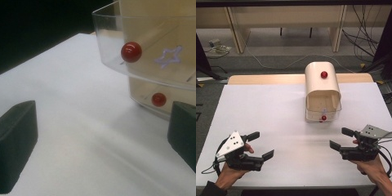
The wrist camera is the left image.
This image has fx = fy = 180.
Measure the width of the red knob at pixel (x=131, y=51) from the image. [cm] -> The red knob at pixel (x=131, y=51) has a width of 1.7 centimeters.
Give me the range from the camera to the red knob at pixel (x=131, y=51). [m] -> Seen from the camera, the red knob at pixel (x=131, y=51) lies at a depth of 0.145 meters.
